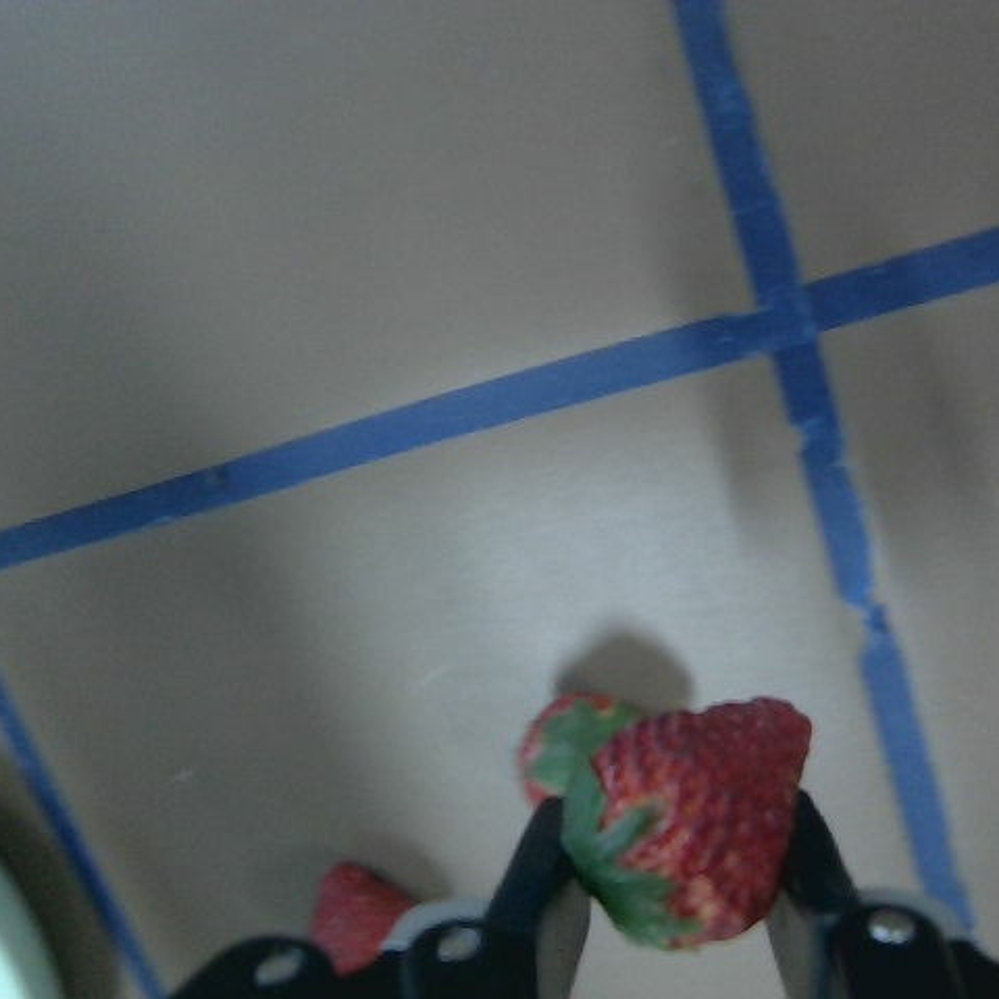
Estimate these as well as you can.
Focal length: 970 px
**Question:** Sweeping sideways from the photo's centre, which direction gets you to the edge without ever passing the strawberry at (681, 806), right or left?
**Answer:** Left

**Question:** If a printed copy of the photo were rotated by 180 degrees once, where would the strawberry at (681, 806) be, left or right?
**Answer:** Left

